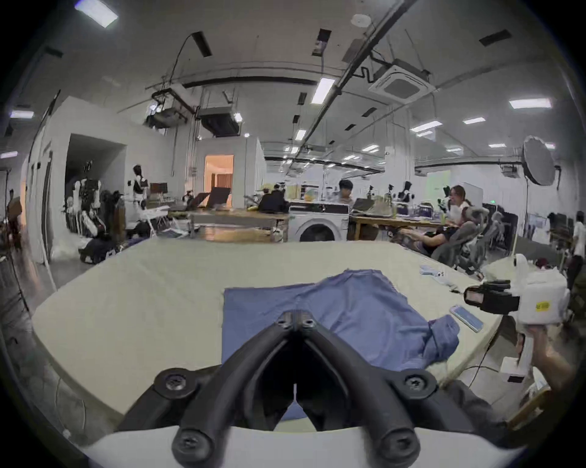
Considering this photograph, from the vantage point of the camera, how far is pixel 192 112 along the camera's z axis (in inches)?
157.97

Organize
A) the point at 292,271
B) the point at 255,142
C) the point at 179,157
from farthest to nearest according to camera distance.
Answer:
the point at 255,142, the point at 179,157, the point at 292,271

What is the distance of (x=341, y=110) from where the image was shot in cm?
655.8

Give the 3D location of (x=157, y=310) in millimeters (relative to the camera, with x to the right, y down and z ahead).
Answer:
(-386, 218, 364)

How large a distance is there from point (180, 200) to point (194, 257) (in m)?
5.577

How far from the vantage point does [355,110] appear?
251.49 inches

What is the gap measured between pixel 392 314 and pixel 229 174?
6710 mm

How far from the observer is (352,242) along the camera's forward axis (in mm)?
1333

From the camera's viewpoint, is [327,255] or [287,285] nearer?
[287,285]

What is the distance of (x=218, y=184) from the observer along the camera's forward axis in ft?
19.920

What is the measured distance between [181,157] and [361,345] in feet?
21.994

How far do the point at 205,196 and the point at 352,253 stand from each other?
1270 mm

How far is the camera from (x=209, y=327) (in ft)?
1.179

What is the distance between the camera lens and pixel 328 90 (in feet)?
9.739

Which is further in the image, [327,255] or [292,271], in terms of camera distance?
[327,255]

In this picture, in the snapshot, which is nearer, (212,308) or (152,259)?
(212,308)

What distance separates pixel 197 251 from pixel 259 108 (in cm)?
841.4

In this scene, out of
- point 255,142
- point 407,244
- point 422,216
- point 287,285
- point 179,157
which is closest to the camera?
point 287,285

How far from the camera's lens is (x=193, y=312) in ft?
1.312

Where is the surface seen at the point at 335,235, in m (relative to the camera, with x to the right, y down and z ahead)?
(0.413, 0.010, 1.665)

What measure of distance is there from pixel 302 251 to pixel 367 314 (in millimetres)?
652

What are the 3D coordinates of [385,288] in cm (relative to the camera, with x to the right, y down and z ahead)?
(33.0, 19.2, 55.0)

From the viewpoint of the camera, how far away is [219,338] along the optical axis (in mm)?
333
